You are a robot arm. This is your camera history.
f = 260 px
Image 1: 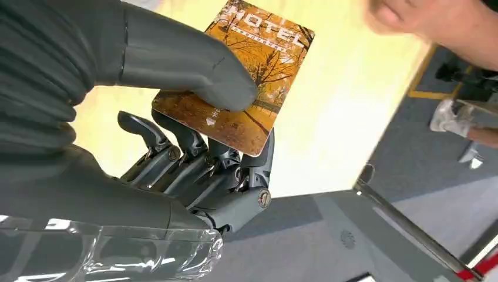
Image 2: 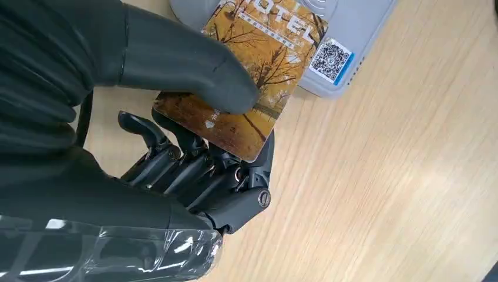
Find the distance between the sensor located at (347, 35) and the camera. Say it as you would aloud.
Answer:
Fourteen centimetres
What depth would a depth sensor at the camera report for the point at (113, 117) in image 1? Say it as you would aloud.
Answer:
Twenty-four centimetres
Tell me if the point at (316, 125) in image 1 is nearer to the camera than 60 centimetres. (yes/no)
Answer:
Yes
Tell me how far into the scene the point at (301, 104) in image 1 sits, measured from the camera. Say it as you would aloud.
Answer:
Thirty-two centimetres
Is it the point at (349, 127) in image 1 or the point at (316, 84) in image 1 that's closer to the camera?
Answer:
The point at (316, 84) in image 1
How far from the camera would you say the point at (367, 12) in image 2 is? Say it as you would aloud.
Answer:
Fourteen centimetres
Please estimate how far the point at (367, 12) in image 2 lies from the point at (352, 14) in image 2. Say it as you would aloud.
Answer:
One centimetre
